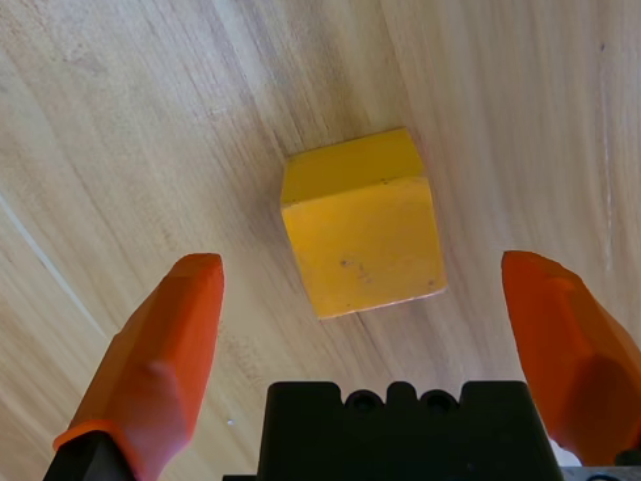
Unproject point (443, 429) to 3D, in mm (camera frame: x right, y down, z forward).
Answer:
(18, 28, 74)

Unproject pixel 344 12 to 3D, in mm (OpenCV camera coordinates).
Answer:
(7, -67, 150)

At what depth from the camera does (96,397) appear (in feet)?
0.30

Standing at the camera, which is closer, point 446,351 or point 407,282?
point 407,282

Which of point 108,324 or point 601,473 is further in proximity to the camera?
point 108,324

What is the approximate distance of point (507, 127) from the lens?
16.7 cm

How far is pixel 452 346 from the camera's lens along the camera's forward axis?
212 mm

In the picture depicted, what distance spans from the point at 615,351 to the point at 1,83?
0.595ft

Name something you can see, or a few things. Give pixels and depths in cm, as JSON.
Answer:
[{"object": "yellow cube", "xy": [359, 223], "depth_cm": 14.0}]

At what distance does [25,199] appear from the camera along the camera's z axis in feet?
0.58

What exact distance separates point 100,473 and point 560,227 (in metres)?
0.17

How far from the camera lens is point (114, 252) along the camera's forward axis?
7.43 inches

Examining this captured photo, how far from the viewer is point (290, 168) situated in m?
0.16

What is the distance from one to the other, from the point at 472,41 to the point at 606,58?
0.04 meters

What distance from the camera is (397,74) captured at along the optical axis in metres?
0.16

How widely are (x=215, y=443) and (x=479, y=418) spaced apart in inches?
7.50

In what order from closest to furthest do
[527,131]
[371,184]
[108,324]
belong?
[371,184], [527,131], [108,324]

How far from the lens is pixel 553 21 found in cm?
15.1
